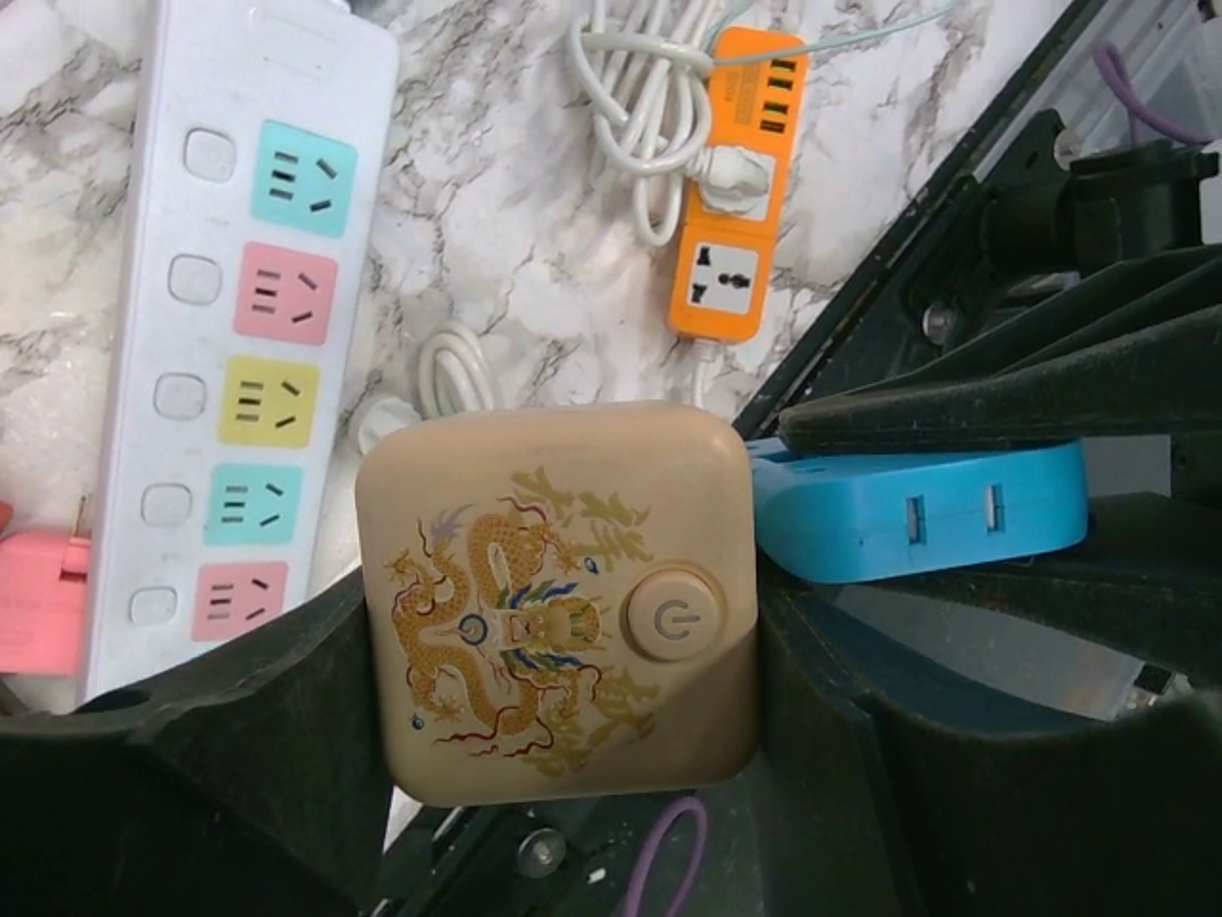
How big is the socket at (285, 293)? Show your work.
True size ≈ 3.3 cm
Opposite edges: (240, 287), (332, 301)
Apparent size = sqrt((332 - 240)^2 + (301 - 287)^2) = 93 px
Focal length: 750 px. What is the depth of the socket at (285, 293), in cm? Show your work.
Distance from the camera = focal length * true size / apparent size = 750 * 3.3 / 93 = 26.6 cm
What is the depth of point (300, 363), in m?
0.29
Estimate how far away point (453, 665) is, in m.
0.10
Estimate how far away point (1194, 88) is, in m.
0.63
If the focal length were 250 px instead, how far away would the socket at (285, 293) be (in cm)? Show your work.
Distance from the camera = focal length * true size / apparent size = 250 * 3.3 / 93 = 8.9 cm
